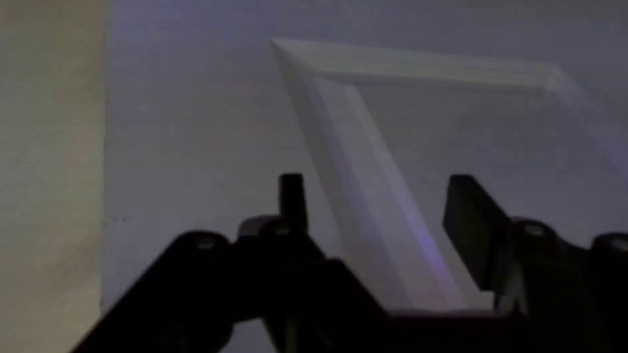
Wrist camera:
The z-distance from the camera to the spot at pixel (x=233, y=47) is 32.9 centimetres.
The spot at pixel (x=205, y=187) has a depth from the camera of 23.8 centimetres.
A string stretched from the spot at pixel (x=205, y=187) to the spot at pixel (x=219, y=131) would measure 4.3 centimetres.
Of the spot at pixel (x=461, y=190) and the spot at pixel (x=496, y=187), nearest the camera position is the spot at pixel (x=461, y=190).
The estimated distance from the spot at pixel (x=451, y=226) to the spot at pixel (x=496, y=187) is 15.9 centimetres.
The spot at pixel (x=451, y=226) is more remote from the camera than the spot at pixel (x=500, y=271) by 3.5 centimetres.
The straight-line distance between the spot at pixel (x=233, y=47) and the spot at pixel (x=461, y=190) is 21.9 centimetres.
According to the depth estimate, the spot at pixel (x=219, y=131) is 26.9 centimetres from the camera.
